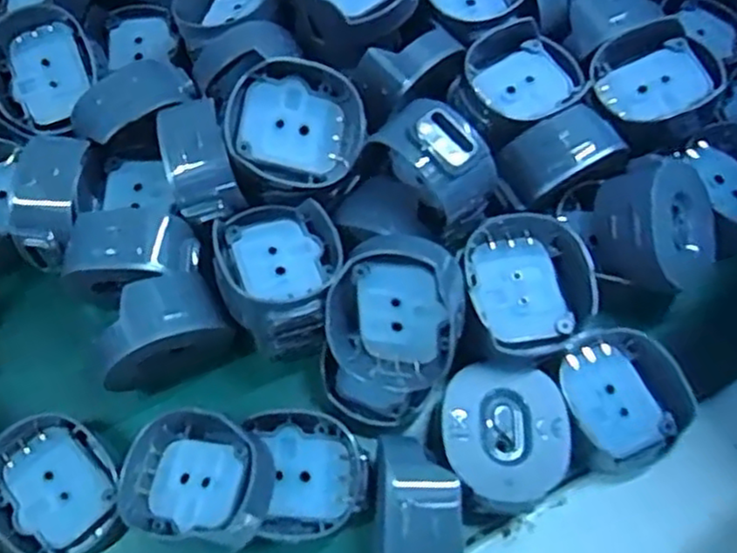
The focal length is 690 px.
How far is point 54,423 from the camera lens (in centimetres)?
13.7

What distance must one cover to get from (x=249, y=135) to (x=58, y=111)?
0.052 m

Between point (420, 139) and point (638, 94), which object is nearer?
point (420, 139)

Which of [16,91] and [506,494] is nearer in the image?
[506,494]

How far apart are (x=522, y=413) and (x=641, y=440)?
2.8cm

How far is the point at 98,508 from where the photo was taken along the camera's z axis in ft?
0.434

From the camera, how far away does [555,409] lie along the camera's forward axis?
0.461 ft

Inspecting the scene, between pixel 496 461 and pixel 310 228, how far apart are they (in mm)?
61

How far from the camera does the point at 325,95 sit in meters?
0.146

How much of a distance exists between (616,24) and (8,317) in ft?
0.512

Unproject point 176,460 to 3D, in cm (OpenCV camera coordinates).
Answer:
(-3.8, 3.7, 13.4)

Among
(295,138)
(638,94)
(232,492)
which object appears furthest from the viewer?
(638,94)

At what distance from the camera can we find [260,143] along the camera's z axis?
0.464 ft

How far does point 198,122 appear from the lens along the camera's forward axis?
14.2 centimetres

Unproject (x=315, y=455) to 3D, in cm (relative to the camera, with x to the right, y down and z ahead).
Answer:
(-1.1, 3.7, 13.9)

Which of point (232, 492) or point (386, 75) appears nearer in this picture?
point (232, 492)

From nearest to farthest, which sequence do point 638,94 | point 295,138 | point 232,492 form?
point 232,492, point 295,138, point 638,94

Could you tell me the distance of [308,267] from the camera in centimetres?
14.3

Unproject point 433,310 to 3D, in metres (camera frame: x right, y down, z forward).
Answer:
(0.012, 0.007, 0.132)

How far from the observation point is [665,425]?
0.148 m

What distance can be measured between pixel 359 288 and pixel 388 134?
0.098 feet

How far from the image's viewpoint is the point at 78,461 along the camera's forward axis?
13.5 cm
